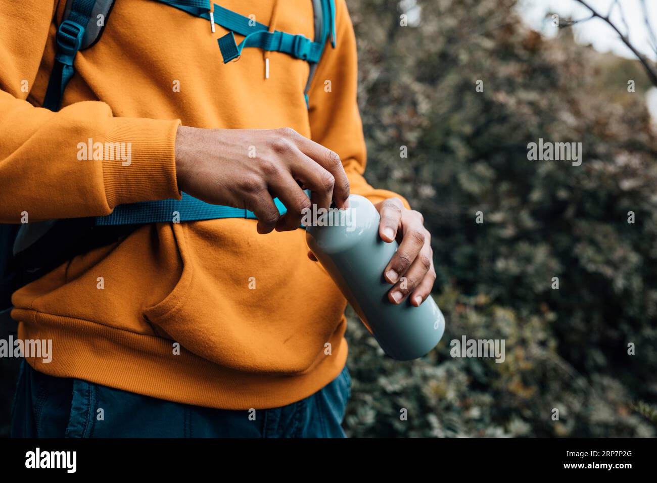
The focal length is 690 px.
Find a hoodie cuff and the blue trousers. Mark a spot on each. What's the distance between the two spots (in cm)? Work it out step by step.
Hoodie cuff: pixel (140, 161), depth ≈ 63.9 cm
Blue trousers: pixel (164, 416), depth ≈ 73.1 cm
Difference across the image ≈ 25.8 cm
Depth difference = 73.1 - 63.9 = 9.2 cm
Distance = sqrt(difference across the image^2 + depth difference^2) = sqrt(25.8^2 + 9.2^2) = 27.4 cm
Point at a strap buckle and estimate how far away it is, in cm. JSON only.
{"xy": [69, 39], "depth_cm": 68.3}
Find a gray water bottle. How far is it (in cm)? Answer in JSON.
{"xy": [368, 282], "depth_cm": 76.8}
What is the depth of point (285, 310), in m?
0.797
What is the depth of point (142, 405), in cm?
72.3
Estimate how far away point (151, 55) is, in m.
0.719
